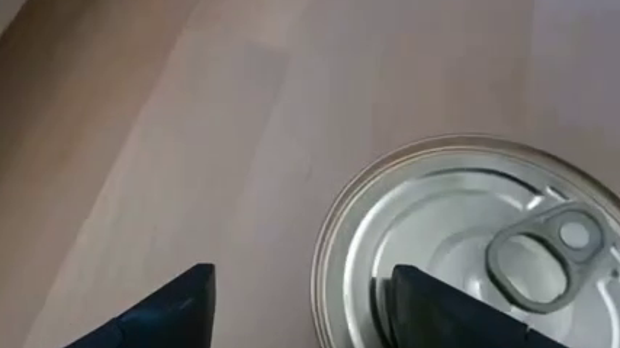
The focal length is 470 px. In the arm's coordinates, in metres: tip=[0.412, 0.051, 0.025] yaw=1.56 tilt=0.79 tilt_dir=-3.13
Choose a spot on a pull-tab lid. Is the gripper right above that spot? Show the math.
Pull-tab lid: at (503, 282)
Where the gripper would land: (296, 318)
Offset right in the image ≈ 0.045 m
Offset up in the image ≈ 0.000 m
Image right, in the arm's axes = (cos(yaw), sin(yaw)) = (cos(1.56), sin(1.56)) = (0.011, 1.000)
Image up, in the arm's axes = (-sin(yaw), cos(yaw)) = (-1.000, 0.011)
Move = offset right × image right + offset up × image up = 0.045 × (0.011, 1.000) + 0.000 × (-1.000, 0.011) = (0.000, 0.045) m
Target = tip + move = (0.412, 0.051) + (0.000, 0.045) = (0.412, 0.096) m
Length of the move = √(0.000² + 0.045²) = 0.045 m
Lined up (within 0.02 m)? 0.045 ≥ 0.02, so no
